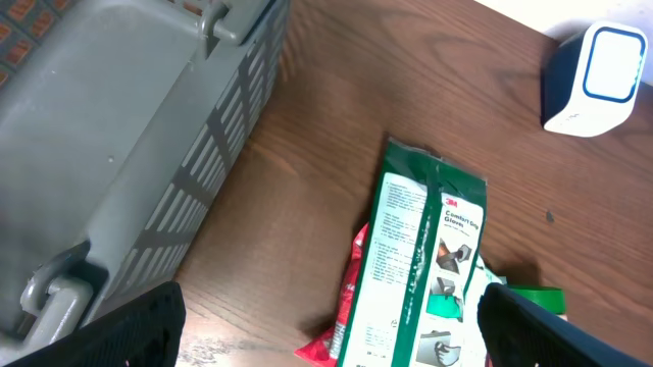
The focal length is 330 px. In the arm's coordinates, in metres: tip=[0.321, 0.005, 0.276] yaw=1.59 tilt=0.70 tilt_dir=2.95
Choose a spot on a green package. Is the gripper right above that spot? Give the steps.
Green package: pixel (404, 331)
Spot straight below the gripper: (282, 270)
Offset right in the picture: about 0.122 m
Offset up in the picture: about -0.058 m
Picture right, in the arm's axes = (cos(yaw), sin(yaw)) = (cos(1.59), sin(1.59)) = (-0.019, 1.000)
Picture up, in the arm's axes = (-sin(yaw), cos(yaw)) = (-1.000, -0.019)
Move = offset right * picture right + offset up * picture up = 0.122 * (-0.019, 1.000) + (-0.058) * (-1.000, -0.019) = (0.056, 0.123) m
New position = tip + move = (0.321, 0.005) + (0.056, 0.123) = (0.377, 0.128) m
Length of the move = sqrt(0.056^2 + 0.123^2) = 0.135 m
Lined up (within 0.02 m)? 0.135 >= 0.02, so no
